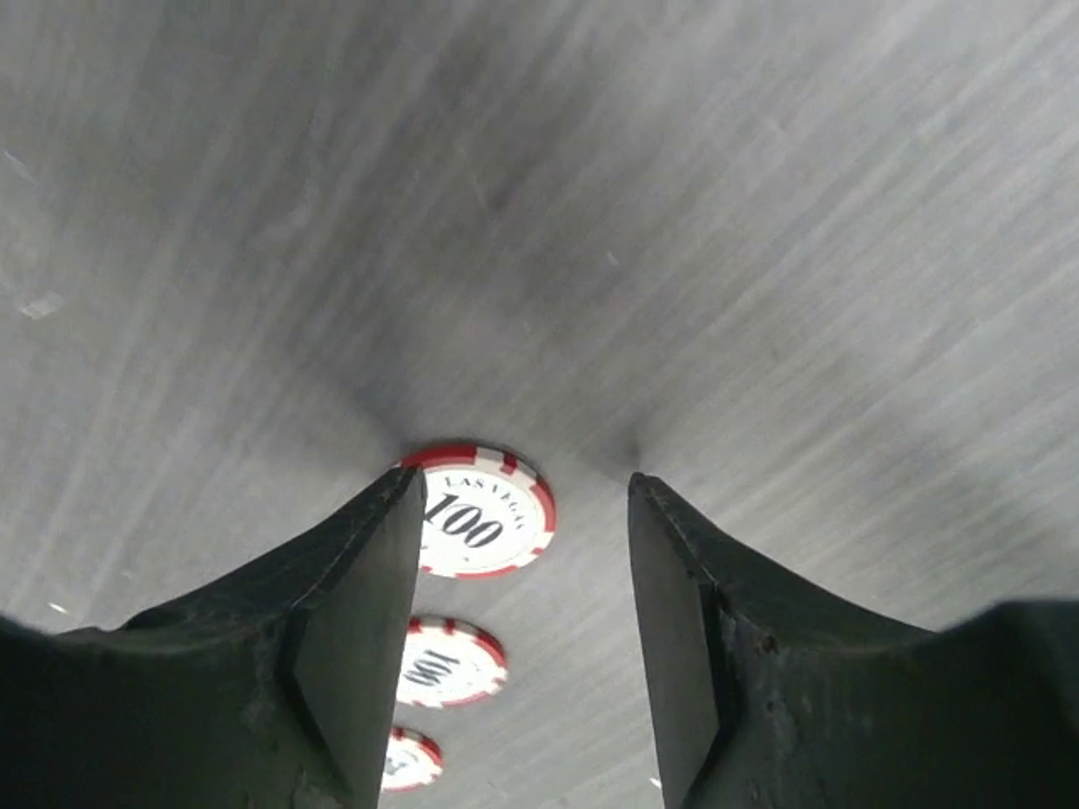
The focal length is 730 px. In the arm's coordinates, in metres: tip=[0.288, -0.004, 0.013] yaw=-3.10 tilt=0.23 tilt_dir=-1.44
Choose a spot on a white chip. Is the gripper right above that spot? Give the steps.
White chip: pixel (488, 521)
Going straight down, the gripper lands at: (520, 477)
Gap right in the picture ≈ -0.008 m
Gap up in the picture ≈ -0.014 m
Picture right, in the arm's axes = (cos(yaw), sin(yaw)) = (cos(-3.10), sin(-3.10)) = (-0.999, -0.042)
Picture up, in the arm's axes = (-sin(yaw), cos(yaw)) = (0.042, -0.999)
Move = gap right * picture right + gap up * picture up = -0.008 * (-0.999, -0.042) + (-0.014) * (0.042, -0.999) = (0.007, 0.014) m
New position = tip + move = (0.288, -0.004) + (0.007, 0.014) = (0.295, 0.010) m
Length of the move = sqrt(0.007^2 + 0.014^2) = 0.016 m
Lined up (within 0.02 m)? 0.016 < 0.02, so yes
